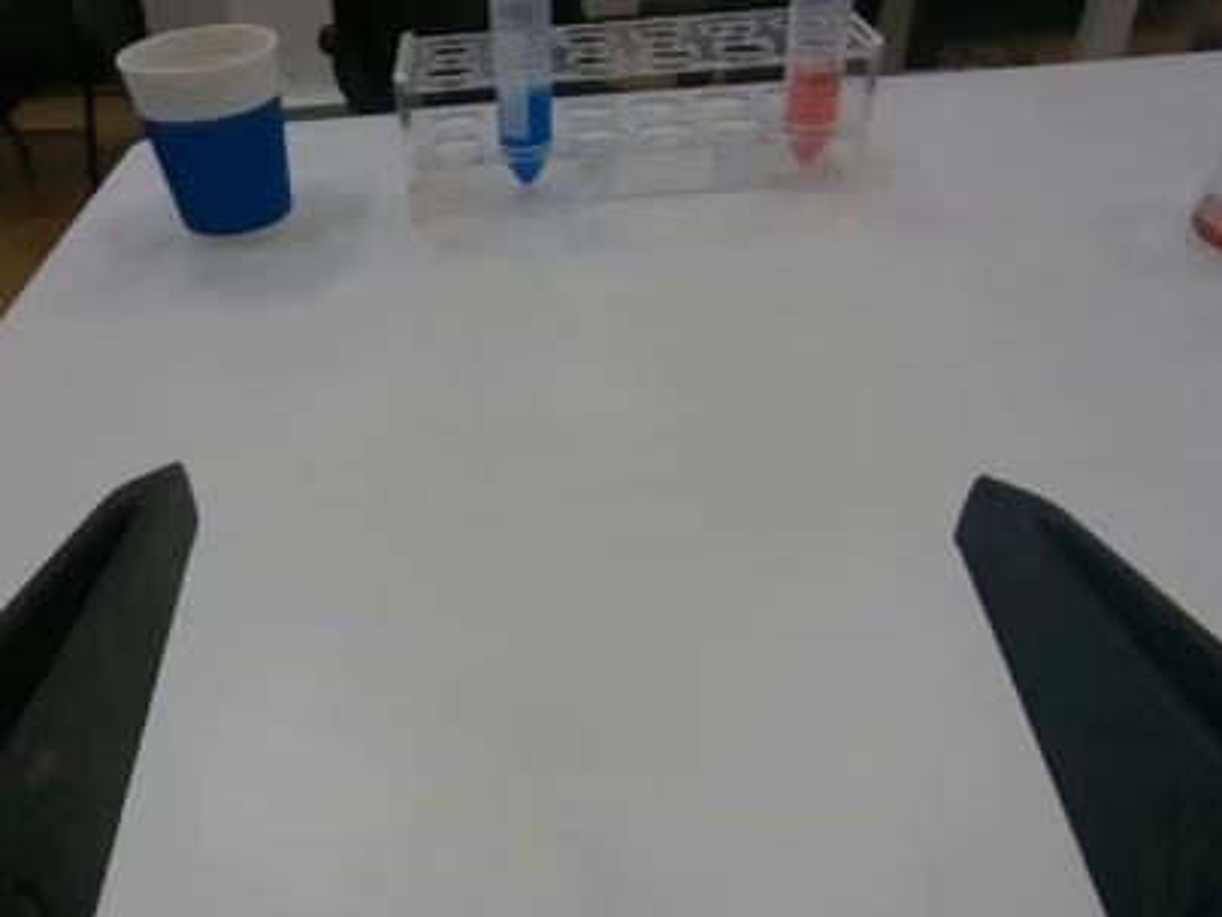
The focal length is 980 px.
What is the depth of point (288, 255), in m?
0.49
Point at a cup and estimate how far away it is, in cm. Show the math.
Location: (201, 74)
Opposite edges: (150, 136), (282, 124)
Size in the image = sqrt((282 - 150)^2 + (136 - 124)^2) = 133 px
Actual size ≈ 6.4 cm
Depth = focal length * actual size / size in the image = 980 * 6.4 / 133 = 47.2 cm
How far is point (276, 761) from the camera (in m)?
0.27
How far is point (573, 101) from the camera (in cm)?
58.3
